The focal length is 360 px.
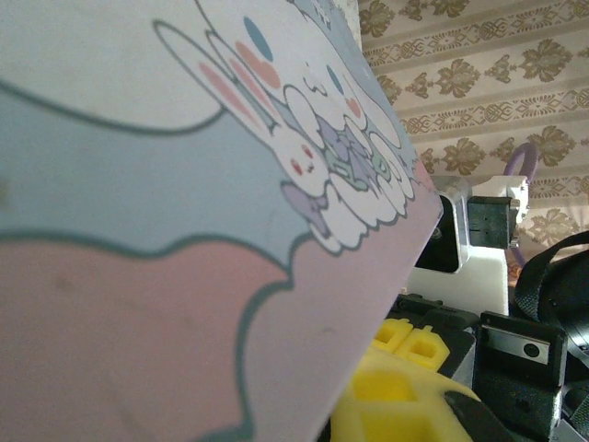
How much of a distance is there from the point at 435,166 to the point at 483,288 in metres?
0.550

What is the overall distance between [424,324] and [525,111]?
0.608 m

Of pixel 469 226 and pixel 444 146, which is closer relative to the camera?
pixel 469 226

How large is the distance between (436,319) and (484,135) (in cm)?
58.3

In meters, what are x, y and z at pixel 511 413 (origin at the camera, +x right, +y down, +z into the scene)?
(0.093, 0.083, 0.154)

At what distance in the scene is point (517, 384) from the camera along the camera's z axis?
0.499ft

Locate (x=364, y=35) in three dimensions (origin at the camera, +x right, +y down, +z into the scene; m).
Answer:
(0.131, -0.364, 0.696)

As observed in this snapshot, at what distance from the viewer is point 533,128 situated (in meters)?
0.607

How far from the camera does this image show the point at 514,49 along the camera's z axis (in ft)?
1.981

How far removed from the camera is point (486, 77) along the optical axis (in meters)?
0.625

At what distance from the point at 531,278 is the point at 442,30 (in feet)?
1.902

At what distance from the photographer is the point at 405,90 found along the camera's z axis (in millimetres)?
679

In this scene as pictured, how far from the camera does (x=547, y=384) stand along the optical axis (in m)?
0.149

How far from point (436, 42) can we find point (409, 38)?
0.163ft

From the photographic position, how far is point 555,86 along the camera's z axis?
0.588 meters

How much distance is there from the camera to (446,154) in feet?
2.177

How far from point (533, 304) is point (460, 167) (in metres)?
0.497

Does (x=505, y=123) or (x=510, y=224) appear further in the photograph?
(x=505, y=123)

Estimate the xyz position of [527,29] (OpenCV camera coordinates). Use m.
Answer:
(0.385, -0.322, 0.594)

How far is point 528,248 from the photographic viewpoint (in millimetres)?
629

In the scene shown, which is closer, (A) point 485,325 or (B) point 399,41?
(A) point 485,325
